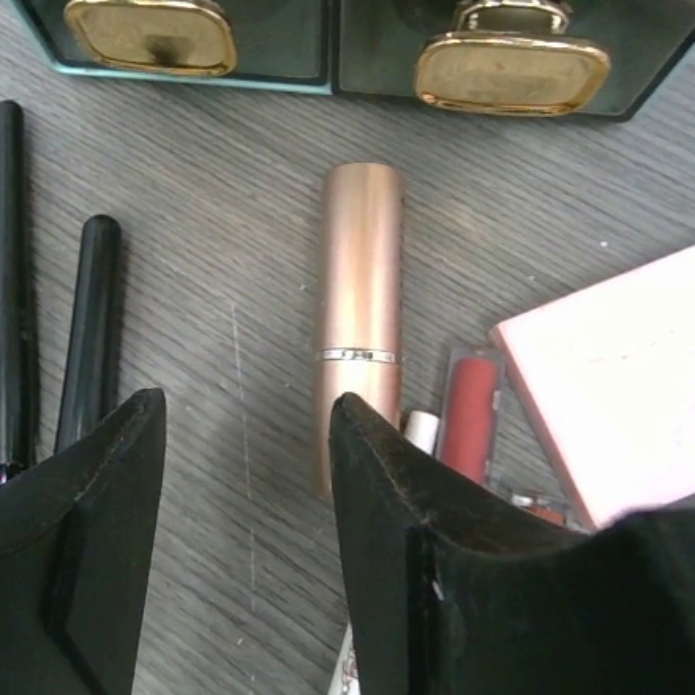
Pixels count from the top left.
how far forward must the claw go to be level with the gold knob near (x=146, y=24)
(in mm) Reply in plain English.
In the gripper's forward direction, the gap from the tips to the gold knob near (x=146, y=24) measures 67 mm.
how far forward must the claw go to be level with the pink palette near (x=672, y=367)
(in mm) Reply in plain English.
In the gripper's forward direction, the gap from the tips to the pink palette near (x=672, y=367) measures 11 mm.
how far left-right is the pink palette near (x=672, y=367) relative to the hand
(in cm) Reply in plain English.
Measured left/right from the fingertips, the pink palette near (x=672, y=367) sits 9.9 cm right.
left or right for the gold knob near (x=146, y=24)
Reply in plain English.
Relative to the end effector, the gold knob near (x=146, y=24) falls on the left.
